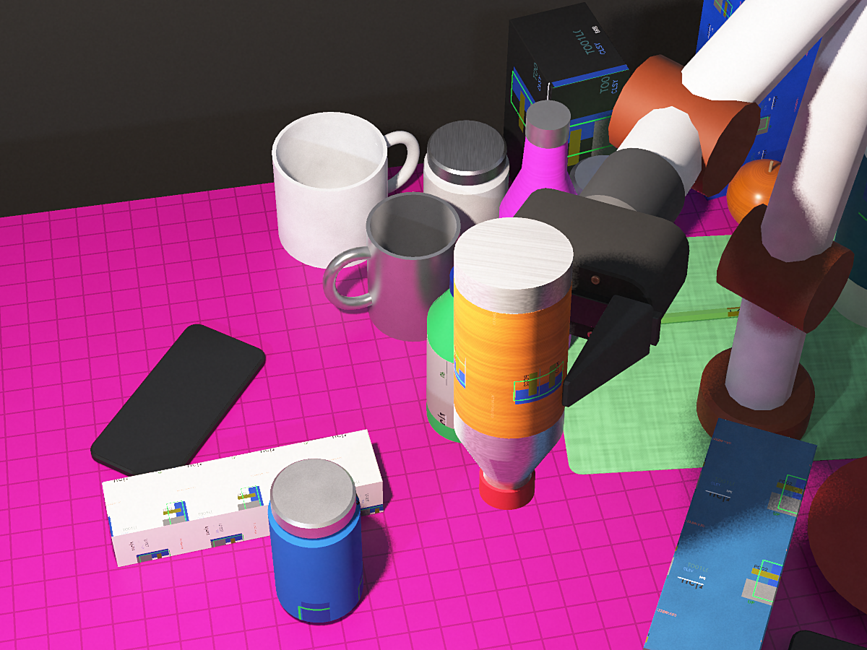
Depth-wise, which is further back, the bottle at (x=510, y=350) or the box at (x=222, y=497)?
box
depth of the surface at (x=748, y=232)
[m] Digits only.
1.21
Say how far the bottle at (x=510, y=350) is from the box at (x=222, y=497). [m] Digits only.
0.43
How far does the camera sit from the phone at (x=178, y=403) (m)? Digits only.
1.34
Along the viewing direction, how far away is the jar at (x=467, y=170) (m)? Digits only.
1.38
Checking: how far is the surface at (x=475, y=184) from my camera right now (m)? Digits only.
1.39
